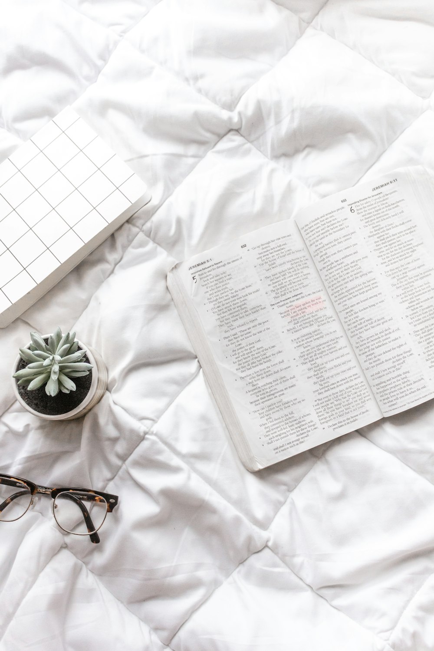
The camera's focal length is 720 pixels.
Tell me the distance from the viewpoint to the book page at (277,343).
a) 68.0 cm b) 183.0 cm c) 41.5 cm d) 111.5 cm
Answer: a
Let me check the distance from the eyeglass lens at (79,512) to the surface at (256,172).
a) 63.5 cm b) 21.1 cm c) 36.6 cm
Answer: c
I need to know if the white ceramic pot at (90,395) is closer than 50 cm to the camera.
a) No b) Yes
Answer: a
